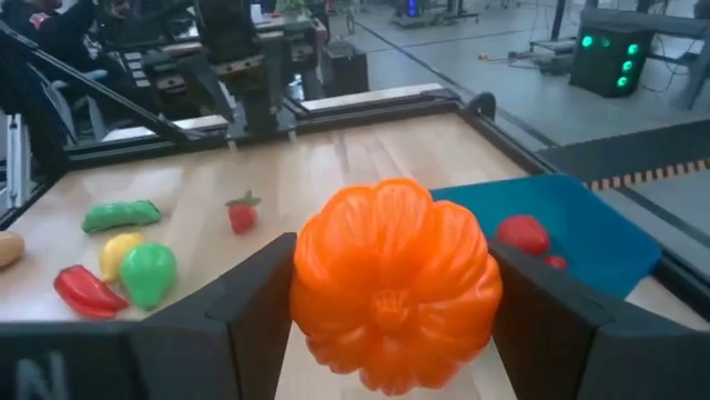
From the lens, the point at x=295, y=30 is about 400 millimetres away.
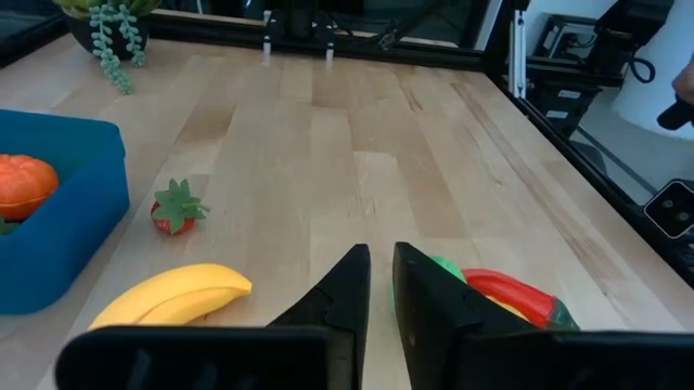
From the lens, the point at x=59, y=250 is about 205 millimetres away.
